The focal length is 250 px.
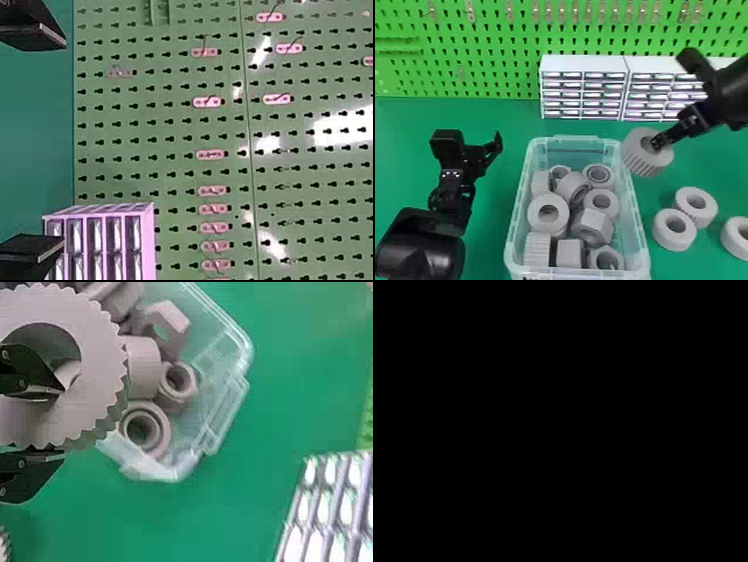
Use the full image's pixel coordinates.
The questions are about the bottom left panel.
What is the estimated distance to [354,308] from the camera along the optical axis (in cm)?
91.5

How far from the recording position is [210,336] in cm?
43.8

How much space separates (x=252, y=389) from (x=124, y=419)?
1.101ft

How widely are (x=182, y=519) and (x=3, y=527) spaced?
0.264 meters

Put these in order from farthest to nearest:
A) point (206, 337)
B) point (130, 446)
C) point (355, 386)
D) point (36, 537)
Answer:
point (355, 386) → point (206, 337) → point (36, 537) → point (130, 446)

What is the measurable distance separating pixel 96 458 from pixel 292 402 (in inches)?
19.27

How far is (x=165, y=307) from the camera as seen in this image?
38.3 cm

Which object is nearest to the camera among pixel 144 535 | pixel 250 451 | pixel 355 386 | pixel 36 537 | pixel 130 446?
pixel 130 446

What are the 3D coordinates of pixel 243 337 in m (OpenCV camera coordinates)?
(0.089, -0.134, 0.409)

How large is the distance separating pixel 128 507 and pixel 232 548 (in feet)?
0.693

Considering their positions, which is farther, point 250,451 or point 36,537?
point 250,451

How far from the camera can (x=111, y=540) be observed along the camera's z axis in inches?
14.57

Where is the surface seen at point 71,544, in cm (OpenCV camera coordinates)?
(-16.4, 17.6, 34.3)

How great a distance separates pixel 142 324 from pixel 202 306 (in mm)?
99

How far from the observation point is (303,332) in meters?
0.745

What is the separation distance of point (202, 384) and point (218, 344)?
0.082 metres

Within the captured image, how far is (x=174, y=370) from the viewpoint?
45.3 cm

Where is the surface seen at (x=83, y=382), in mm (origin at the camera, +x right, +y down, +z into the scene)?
(-60, -23, 141)

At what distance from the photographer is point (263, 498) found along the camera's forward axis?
526 millimetres

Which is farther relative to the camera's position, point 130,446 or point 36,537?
point 36,537

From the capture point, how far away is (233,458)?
0.516 m

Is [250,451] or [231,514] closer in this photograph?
[231,514]

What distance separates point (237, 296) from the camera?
66.2cm
